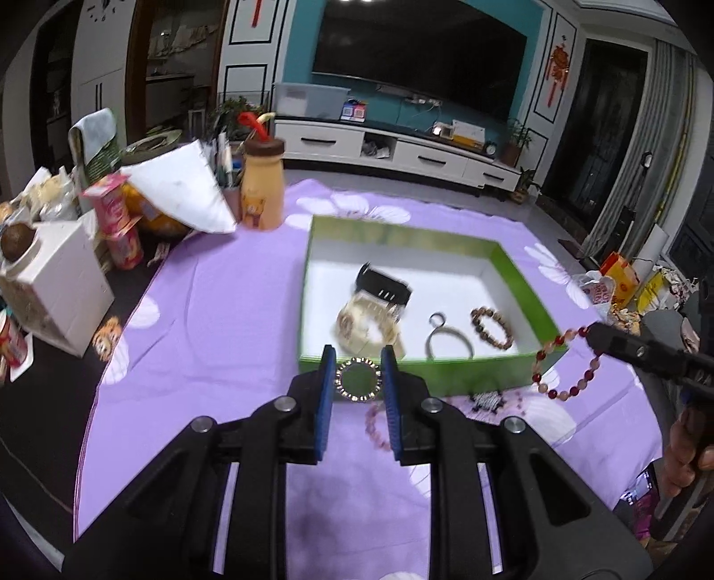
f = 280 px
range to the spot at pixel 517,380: 0.25 metres
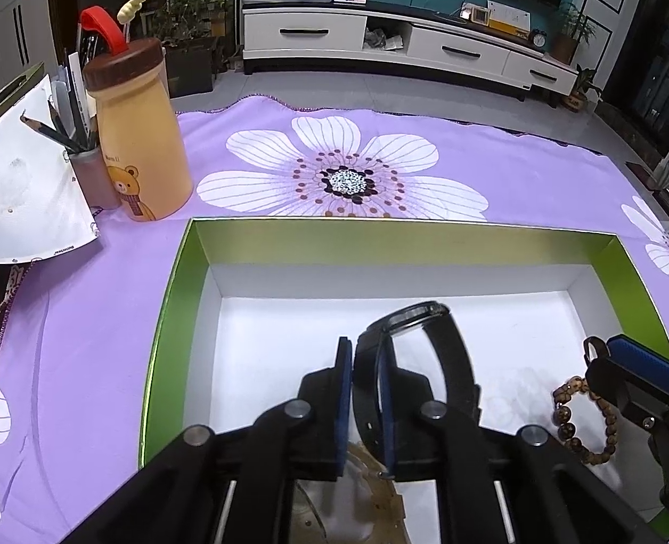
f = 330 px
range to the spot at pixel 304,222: 0.16 metres
